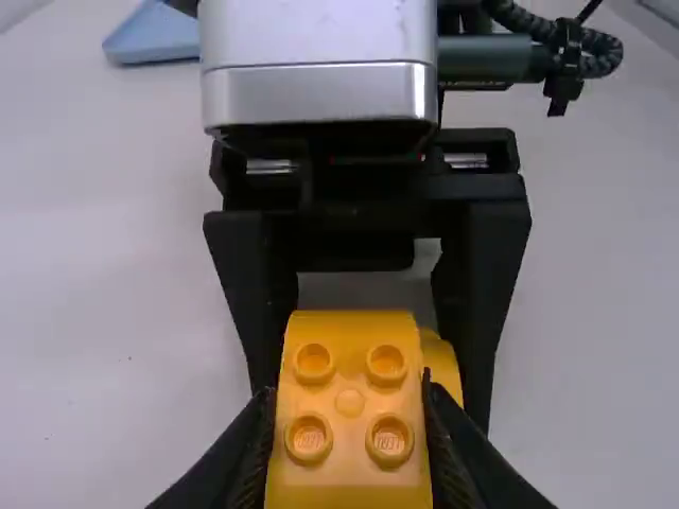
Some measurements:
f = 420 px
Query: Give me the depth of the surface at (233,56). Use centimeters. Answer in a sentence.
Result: In camera coordinates, the surface at (233,56) has a depth of 7.6 centimeters.
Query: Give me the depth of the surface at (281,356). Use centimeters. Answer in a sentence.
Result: In camera coordinates, the surface at (281,356) has a depth of 12.7 centimeters.
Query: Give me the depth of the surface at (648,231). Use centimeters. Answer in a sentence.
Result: In camera coordinates, the surface at (648,231) has a depth of 20.2 centimeters.
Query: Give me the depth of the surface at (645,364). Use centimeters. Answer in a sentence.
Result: In camera coordinates, the surface at (645,364) has a depth of 15.7 centimeters.
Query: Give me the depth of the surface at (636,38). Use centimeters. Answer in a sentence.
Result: In camera coordinates, the surface at (636,38) has a depth of 35.2 centimeters.
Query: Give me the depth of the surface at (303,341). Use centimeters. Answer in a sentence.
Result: In camera coordinates, the surface at (303,341) has a depth of 11.5 centimeters.
